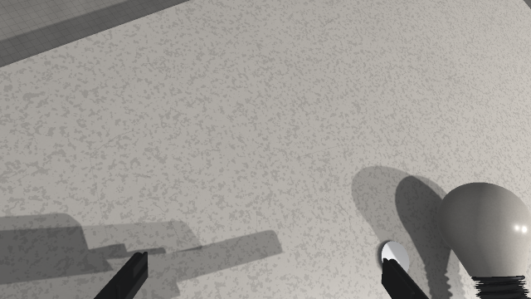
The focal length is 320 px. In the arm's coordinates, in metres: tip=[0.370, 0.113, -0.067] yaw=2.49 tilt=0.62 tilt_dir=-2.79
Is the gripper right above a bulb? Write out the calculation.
Bulb: pixel (488, 237)
Going straight down, the gripper lands at: (244, 268)
Gap right in the picture ≈ 0.122 m
Gap up in the picture ≈ 0.019 m
Picture right, in the arm's axes = (cos(yaw), sin(yaw)) = (cos(2.49), sin(2.49)) = (-0.795, 0.606)
Picture up, in the arm's axes = (-sin(yaw), cos(yaw)) = (-0.606, -0.795)
Move = gap right · picture right + gap up · picture up = 0.122 · (-0.795, 0.606) + 0.019 · (-0.606, -0.795) = (-0.109, 0.059) m
New position = tip + move = (0.370, 0.113) + (-0.109, 0.059) = (0.261, 0.172) m
Length of the move = √((-0.109)² + 0.059²) = 0.124 m
Lined up (within 0.02 m)? 0.124 ≥ 0.02, so no
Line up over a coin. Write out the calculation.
Coin: pixel (394, 252)
Going straight down, the gripper lands at: (244, 268)
Gap right in the picture ≈ 0.091 m
Gap up in the picture ≈ 0.011 m
Picture right, in the arm's axes = (cos(yaw), sin(yaw)) = (cos(2.49), sin(2.49)) = (-0.795, 0.606)
Picture up, in the arm's axes = (-sin(yaw), cos(yaw)) = (-0.606, -0.795)
Move = gap right · picture right + gap up · picture up = 0.091 · (-0.795, 0.606) + 0.011 · (-0.606, -0.795) = (-0.079, 0.046) m
New position = tip + move = (0.370, 0.113) + (-0.079, 0.046) = (0.291, 0.159) m
Length of the move = √((-0.079)² + 0.046²) = 0.091 m
Lined up already (within 0.02 m)? 0.091 ≥ 0.02, so no
